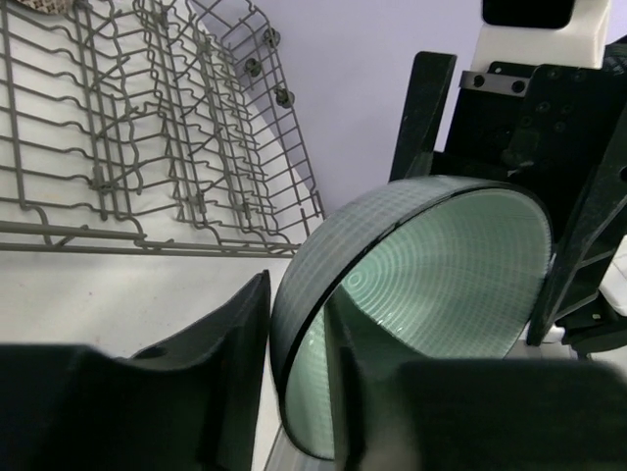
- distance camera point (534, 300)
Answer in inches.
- 6.1 in from the camera.
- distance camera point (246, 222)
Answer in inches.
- 22.2 in from the camera.
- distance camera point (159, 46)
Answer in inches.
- 20.9 in from the camera.
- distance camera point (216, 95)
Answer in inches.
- 24.0 in from the camera.
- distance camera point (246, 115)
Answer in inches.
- 25.9 in from the camera.
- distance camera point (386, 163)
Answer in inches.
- 29.0 in from the camera.
